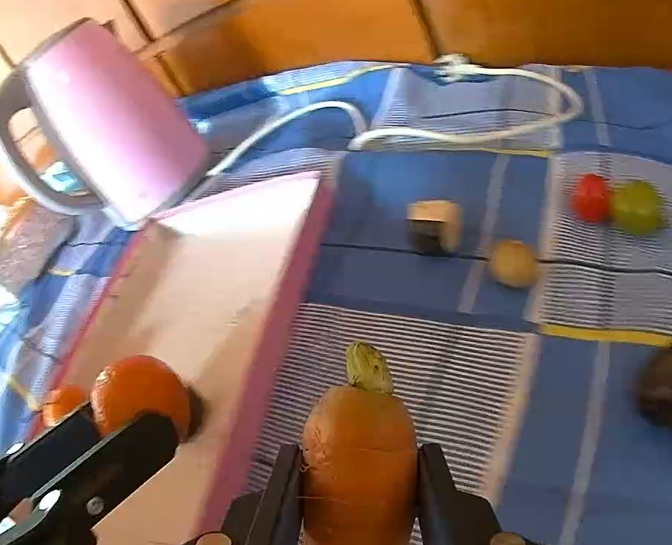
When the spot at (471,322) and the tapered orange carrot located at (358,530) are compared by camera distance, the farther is the spot at (471,322).
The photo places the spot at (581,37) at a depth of 0.37 m.
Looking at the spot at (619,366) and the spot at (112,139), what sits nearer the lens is the spot at (619,366).
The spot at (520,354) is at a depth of 0.21 m.
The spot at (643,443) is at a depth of 0.15 m.
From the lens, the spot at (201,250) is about 0.39 m away.
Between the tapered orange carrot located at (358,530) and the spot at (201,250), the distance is 0.33 m.
